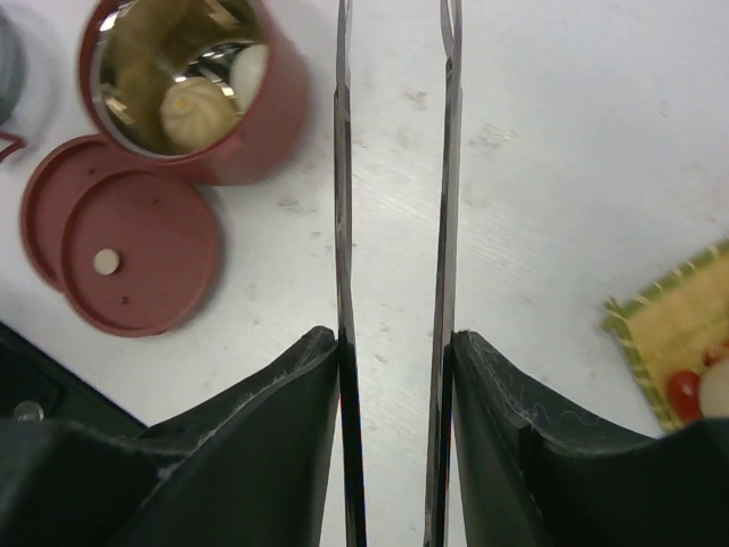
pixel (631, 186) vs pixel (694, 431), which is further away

pixel (631, 186)

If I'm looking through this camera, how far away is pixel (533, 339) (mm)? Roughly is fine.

364

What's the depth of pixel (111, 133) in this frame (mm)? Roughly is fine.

357

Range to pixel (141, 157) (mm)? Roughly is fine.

343

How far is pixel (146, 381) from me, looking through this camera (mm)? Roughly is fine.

440

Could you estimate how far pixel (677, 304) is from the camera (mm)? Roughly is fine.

330

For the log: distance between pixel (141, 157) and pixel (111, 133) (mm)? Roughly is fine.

36

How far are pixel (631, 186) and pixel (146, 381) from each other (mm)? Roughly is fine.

426

